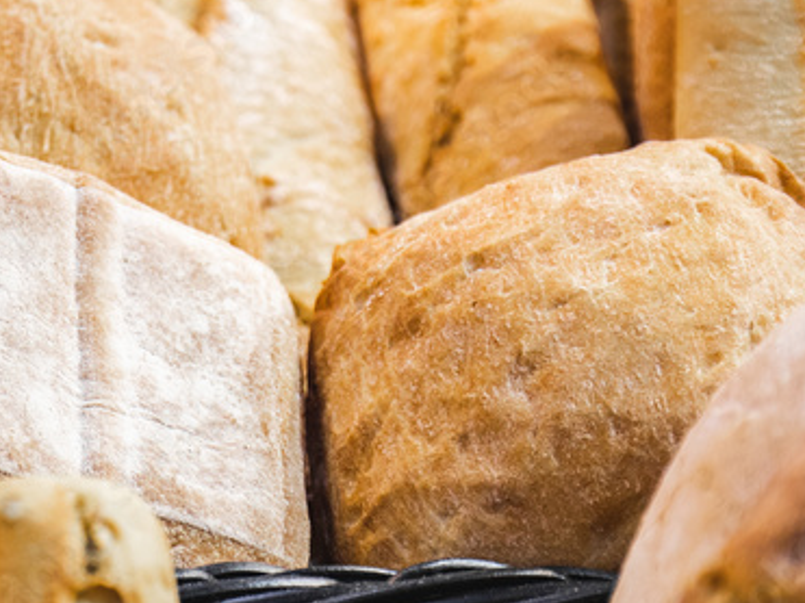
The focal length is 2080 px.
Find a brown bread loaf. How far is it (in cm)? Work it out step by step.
Location: (547, 350)
Opposite edges: (317, 506), (795, 181)
Apparent size = √((795 − 317)² + (506 − 181)²) = 578 px
True size ≈ 15.1 cm
Distance = focal length × true size / apparent size = 2080 × 15.1 / 578 = 54.3 cm
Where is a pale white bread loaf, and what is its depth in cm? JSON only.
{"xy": [53, 354], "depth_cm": 52.5}
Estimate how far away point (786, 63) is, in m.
0.603
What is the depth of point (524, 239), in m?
0.547
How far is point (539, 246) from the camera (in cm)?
54.5
